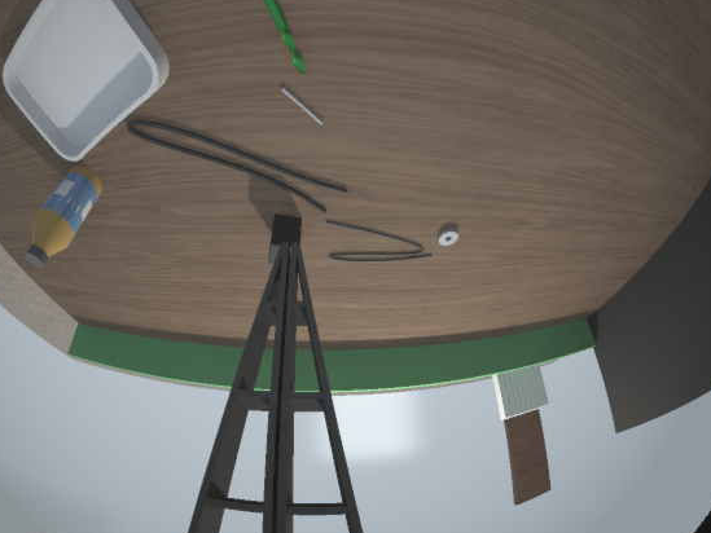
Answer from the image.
> gap between jaw tips and the tray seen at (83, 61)? [inches] Return JSON.
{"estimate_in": 12.7}
> Is the tool tip closer to the driver bit seen at (302, 105) or the block? Return JSON.
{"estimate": "driver bit"}
> My fingers vs the bottle: how far apart, left to right? [inches] Return JSON. Use signs: + is left.
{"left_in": 11.7}
